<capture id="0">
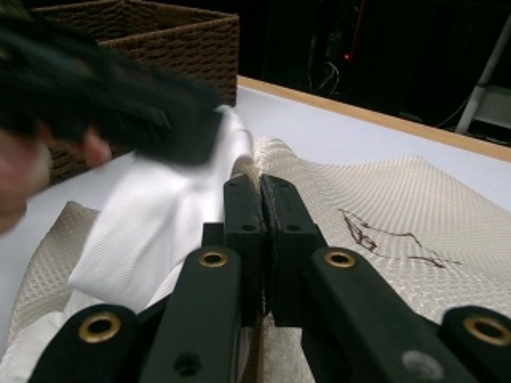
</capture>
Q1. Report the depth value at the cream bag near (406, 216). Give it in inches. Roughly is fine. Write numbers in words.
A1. twelve inches

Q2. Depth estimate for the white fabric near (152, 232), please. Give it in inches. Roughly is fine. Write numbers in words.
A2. five inches

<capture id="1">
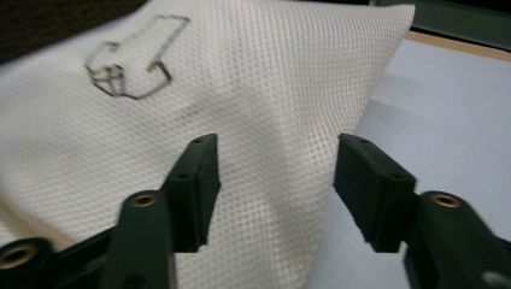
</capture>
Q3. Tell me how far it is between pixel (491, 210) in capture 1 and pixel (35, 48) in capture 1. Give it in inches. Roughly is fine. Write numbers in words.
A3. nineteen inches

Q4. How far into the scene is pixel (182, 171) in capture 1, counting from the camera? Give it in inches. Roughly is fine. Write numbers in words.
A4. three inches

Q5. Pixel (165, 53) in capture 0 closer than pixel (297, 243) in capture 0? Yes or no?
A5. no

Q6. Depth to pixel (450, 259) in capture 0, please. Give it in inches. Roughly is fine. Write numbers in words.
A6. eleven inches

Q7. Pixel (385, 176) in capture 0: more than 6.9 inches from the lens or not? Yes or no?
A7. yes

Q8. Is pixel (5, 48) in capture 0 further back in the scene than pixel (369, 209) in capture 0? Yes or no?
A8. no

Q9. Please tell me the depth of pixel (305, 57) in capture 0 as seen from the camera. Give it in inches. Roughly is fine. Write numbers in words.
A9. fifty-eight inches

